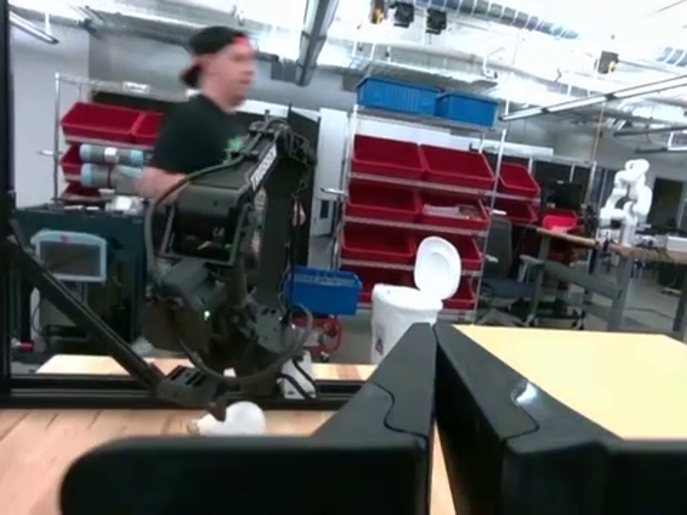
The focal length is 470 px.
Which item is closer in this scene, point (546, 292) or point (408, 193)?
point (408, 193)

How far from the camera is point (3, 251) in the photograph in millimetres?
598

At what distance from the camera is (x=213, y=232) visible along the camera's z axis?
0.495 m

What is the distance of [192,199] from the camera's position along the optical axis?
49.5 centimetres

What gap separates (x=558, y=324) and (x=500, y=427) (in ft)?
14.169

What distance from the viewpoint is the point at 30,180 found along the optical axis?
3983 mm

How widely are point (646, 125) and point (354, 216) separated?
386.0 cm

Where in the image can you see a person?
(213, 115)

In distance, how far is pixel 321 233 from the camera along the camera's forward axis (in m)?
3.856

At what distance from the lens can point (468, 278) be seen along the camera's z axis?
3.320 m

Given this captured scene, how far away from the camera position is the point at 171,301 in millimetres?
457

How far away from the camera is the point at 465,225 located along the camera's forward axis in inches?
129.96

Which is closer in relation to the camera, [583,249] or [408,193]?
[408,193]

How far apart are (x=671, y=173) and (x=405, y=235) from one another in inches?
147.69

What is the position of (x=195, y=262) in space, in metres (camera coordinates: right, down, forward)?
(-0.150, 0.005, 0.489)

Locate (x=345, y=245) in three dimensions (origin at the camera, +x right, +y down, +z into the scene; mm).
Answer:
(23, -84, 3205)

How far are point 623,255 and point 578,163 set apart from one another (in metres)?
1.909

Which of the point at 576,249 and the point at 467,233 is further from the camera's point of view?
the point at 576,249
